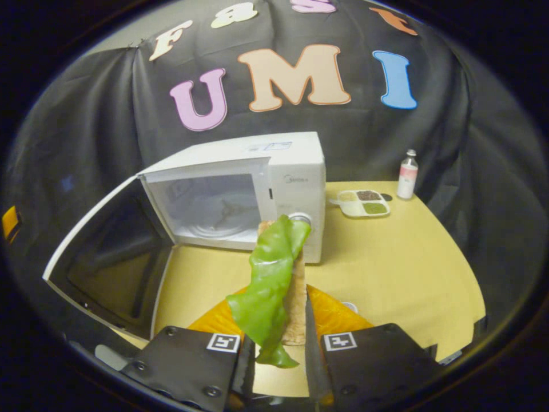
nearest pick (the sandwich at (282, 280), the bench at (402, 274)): the sandwich
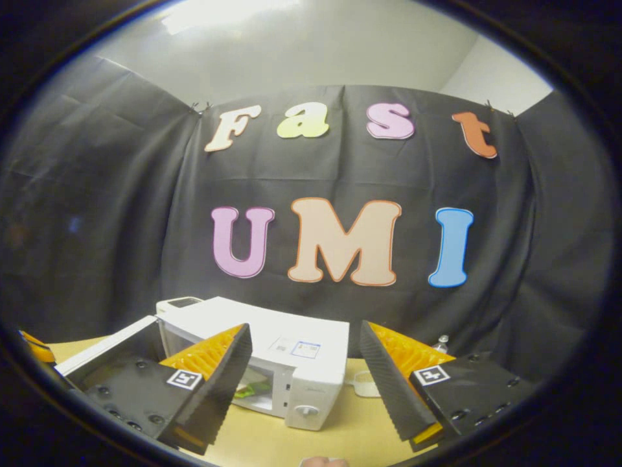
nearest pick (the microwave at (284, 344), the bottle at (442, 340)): the microwave
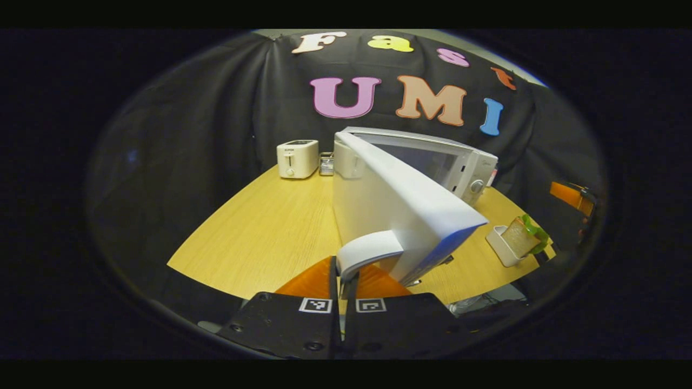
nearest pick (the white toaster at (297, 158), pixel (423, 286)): pixel (423, 286)
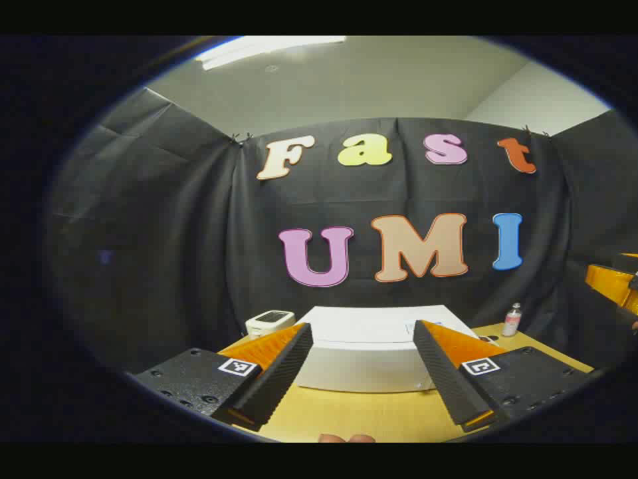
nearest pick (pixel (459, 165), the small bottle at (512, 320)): the small bottle at (512, 320)
